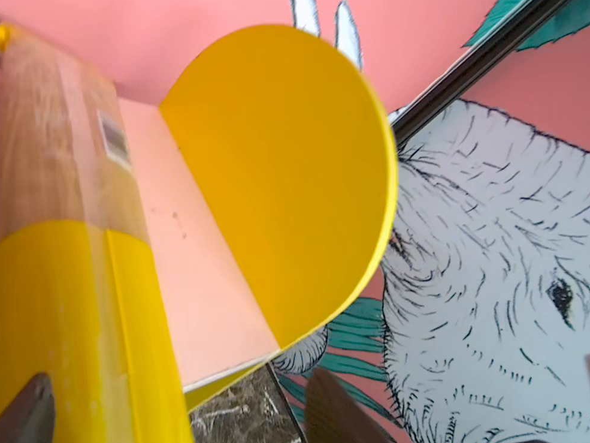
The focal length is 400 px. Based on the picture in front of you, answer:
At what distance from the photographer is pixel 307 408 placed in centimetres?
10.8

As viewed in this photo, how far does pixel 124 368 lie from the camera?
0.127 m

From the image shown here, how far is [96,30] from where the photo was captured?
30.5 centimetres

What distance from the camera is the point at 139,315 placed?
142 millimetres

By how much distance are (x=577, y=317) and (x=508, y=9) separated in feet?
1.382

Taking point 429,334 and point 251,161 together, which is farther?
point 429,334

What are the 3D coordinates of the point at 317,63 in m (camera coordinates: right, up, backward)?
(0.012, 0.087, -0.241)

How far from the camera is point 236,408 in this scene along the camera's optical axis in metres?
0.758

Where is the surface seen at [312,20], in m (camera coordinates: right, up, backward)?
(0.020, 0.218, -0.467)

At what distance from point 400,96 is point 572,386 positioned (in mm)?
445

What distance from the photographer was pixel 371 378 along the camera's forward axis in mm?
862

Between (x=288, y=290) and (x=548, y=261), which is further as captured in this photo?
(x=548, y=261)

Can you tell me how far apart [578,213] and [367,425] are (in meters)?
0.714

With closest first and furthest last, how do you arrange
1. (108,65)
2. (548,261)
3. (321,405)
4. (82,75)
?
(321,405), (82,75), (108,65), (548,261)

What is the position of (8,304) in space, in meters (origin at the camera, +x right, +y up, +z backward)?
(-0.099, -0.028, -0.124)

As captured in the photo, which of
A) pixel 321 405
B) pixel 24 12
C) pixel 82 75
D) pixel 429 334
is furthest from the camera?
pixel 429 334

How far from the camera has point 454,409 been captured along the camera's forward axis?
0.792 m

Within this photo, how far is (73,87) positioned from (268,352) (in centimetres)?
17.9

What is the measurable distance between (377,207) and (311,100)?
6.9 cm

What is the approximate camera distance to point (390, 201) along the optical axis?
22.6cm

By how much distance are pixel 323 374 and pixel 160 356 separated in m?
0.068

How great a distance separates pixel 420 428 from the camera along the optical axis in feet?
2.690

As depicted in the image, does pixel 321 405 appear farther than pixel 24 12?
No
